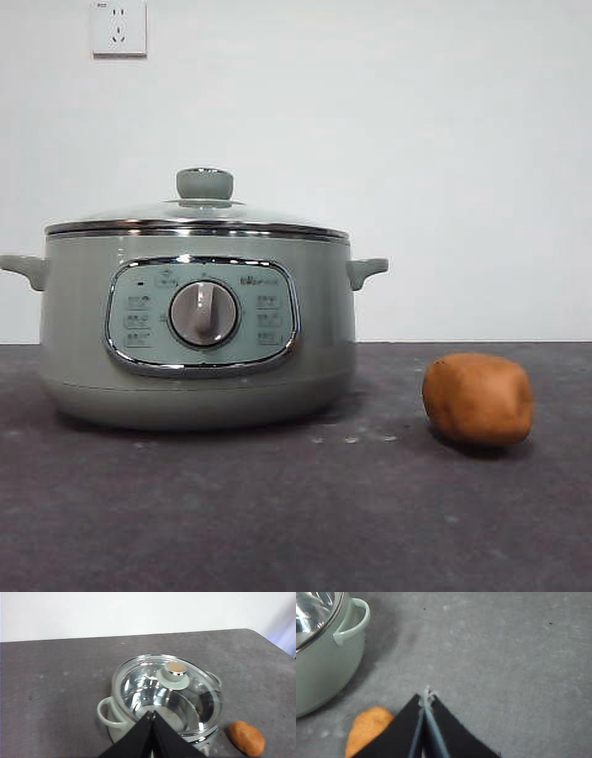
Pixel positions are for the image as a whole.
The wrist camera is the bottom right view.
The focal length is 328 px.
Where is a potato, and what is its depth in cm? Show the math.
Position in the image: (367, 730)
Opposite edges: (345, 743), (387, 709)
Apparent size = sqrt((387 - 345)^2 + (743 - 709)^2) = 54 px
Real size: about 6.5 cm
Distance from the camera = focal length * real size / apparent size = 328 * 6.5 / 54 = 39.5 cm
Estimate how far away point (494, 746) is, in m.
0.430
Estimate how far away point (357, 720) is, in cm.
41.9
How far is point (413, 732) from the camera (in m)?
0.096
